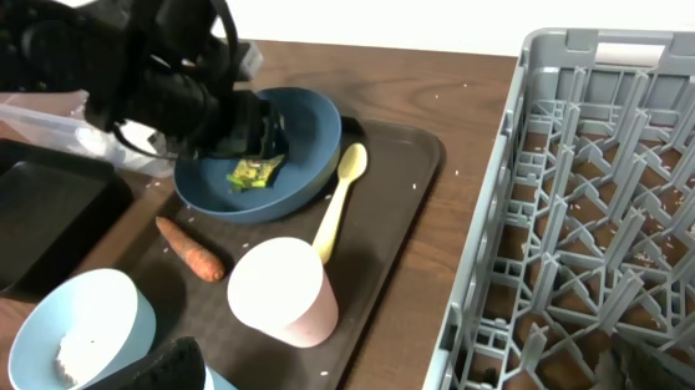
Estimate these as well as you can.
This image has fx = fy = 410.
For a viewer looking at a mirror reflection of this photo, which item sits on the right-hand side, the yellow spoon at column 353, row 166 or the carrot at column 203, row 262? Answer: the carrot
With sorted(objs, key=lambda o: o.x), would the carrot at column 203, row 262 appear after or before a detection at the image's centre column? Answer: before
